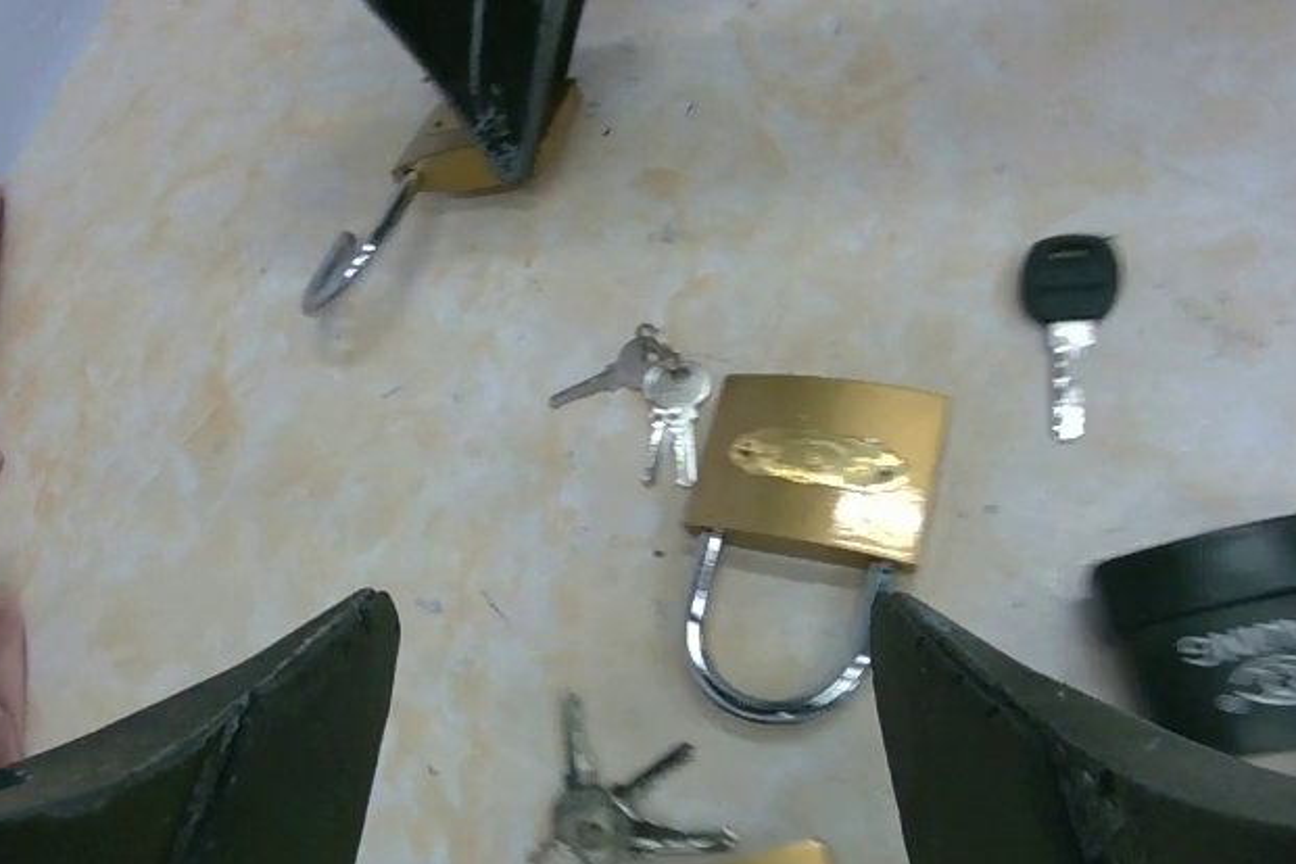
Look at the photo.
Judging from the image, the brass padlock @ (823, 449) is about 9.7 centimeters long.
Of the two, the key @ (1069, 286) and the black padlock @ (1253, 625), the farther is the key.
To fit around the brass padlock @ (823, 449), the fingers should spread 6.0 centimeters.
